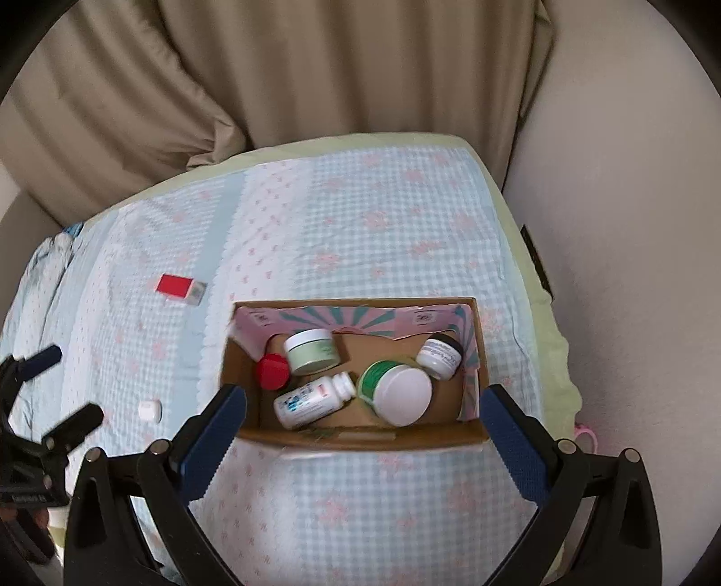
Q: Is the green-labelled white-lidded jar located at (396,391) at less than 20 centimeters from the camera?
A: no
Q: Which object has the greater depth, the pale green jar located at (312,348) or point (474,338)?
A: pale green jar located at (312,348)
Q: The white pill bottle located at (313,400) or the cardboard box located at (360,439), which one's closer?
A: cardboard box
Q: Could you figure out which of the small white case located at (148,410) and point (522,110) is farther away?
A: point (522,110)
Q: Quick one: depth of point (571,140)? Report lengths in cm.
A: 40.8
Q: Please tell me the depth of the red box located at (177,287) as seen from the camera. Report lengths in cm.
A: 46.3
